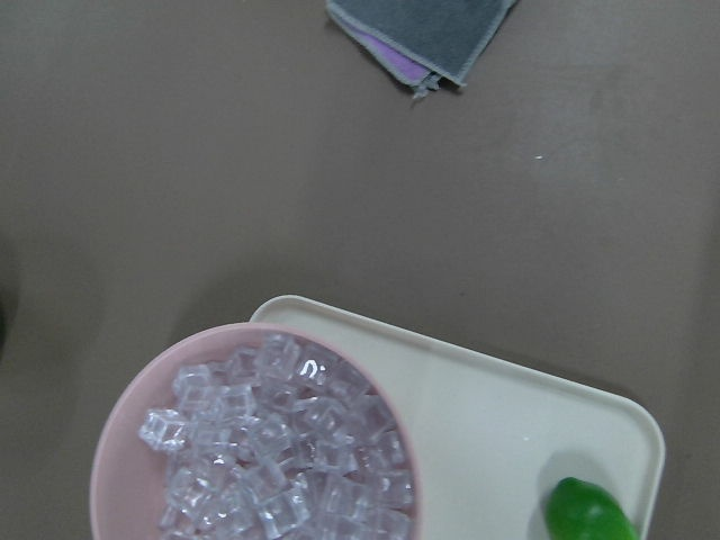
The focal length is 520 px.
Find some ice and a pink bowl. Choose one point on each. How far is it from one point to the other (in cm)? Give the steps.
Ice: pixel (163, 430), depth ≈ 34.4 cm
Pink bowl: pixel (128, 471), depth ≈ 33.5 cm
Difference in the image plane ≈ 3.1 cm
Depth difference = 34.4 − 33.5 = 0.9 cm
Distance = √(difference in the image plane² + depth difference²) = √(3.1² + 0.9²) = 3.2 cm
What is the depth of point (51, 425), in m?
0.428
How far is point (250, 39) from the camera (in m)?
0.453
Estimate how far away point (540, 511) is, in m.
0.360
